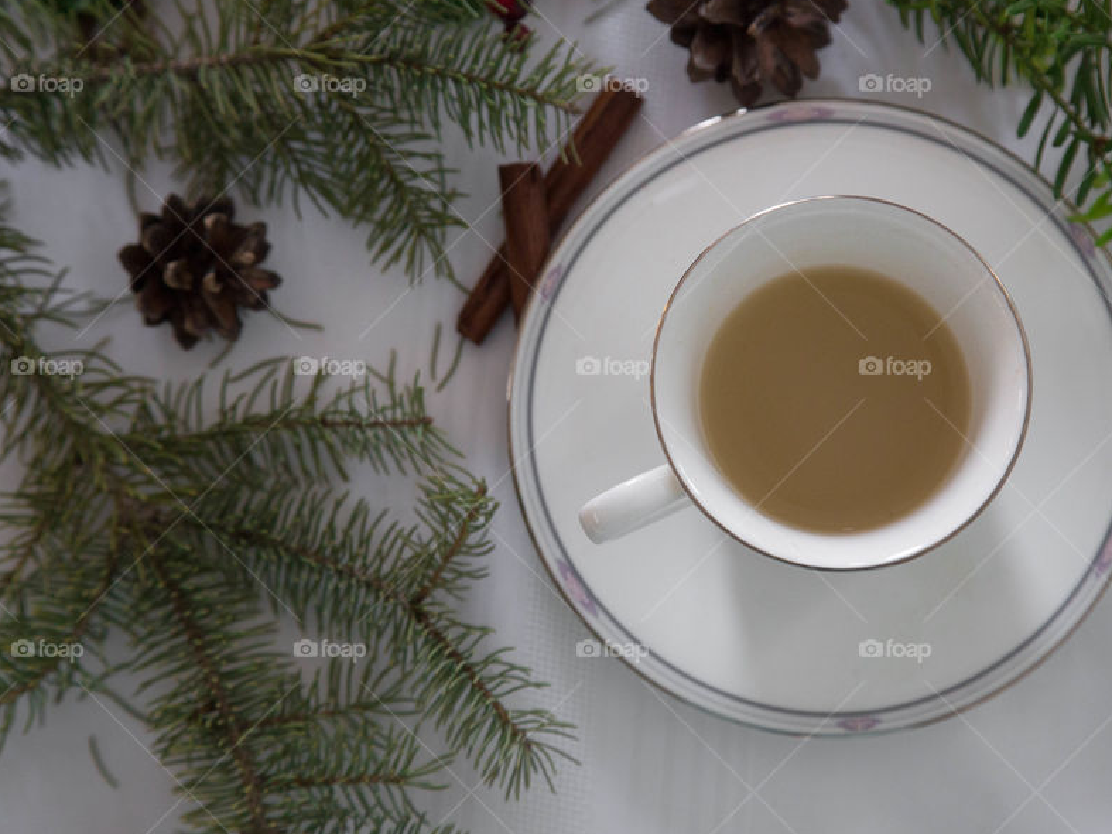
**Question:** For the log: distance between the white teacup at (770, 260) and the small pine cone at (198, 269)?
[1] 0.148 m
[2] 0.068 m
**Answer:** 1

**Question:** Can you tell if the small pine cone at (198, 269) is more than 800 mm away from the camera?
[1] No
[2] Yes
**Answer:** 1

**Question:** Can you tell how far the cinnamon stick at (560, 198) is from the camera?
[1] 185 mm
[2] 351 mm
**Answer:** 2

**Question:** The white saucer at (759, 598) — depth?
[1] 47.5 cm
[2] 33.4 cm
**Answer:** 2

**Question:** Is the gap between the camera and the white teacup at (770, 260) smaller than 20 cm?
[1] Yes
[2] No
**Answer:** 2

